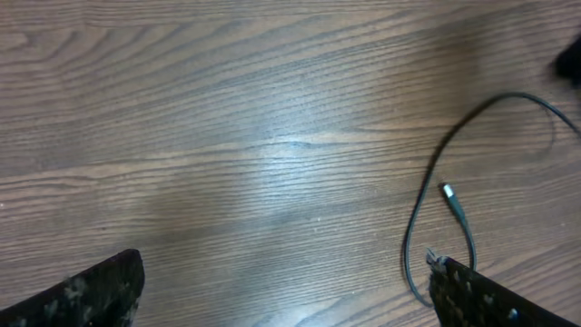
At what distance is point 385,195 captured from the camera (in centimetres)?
30.3

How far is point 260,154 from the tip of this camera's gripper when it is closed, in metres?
0.198

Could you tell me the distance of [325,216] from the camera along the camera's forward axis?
29.2 centimetres

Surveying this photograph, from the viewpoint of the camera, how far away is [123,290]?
84mm

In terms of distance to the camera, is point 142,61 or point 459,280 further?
point 142,61

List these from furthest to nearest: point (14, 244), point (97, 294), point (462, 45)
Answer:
point (462, 45) > point (14, 244) > point (97, 294)

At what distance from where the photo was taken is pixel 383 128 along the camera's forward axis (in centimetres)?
30.7

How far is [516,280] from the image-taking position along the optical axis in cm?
32.1

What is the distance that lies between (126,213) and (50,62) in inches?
6.01

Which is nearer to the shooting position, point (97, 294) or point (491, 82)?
point (97, 294)

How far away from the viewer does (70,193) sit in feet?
0.847

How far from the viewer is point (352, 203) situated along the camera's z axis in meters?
0.297

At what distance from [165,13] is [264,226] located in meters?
0.226

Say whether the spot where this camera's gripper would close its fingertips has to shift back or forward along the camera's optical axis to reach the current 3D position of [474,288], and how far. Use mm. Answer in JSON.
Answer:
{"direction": "back", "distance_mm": 20}

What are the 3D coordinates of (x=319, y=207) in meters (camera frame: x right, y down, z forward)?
(0.027, 0.043, 0.292)

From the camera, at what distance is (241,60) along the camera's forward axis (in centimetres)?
28.9

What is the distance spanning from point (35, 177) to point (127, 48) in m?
0.140

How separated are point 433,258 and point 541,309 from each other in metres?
0.271

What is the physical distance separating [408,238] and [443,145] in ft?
0.348

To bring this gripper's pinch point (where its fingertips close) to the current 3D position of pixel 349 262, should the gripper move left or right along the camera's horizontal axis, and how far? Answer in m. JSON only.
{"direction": "right", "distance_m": 0.058}

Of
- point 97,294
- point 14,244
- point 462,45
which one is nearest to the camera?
point 97,294

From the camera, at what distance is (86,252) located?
25.8cm

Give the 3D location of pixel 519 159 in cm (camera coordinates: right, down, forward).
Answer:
(25.9, -0.5, 33.0)

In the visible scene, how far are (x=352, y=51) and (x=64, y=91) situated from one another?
0.910ft

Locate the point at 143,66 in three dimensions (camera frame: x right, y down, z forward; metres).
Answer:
(-0.138, -0.091, 0.274)

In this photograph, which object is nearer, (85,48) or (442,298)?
(442,298)

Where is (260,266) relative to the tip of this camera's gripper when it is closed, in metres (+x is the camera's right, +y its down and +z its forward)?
(-0.028, 0.064, 0.185)
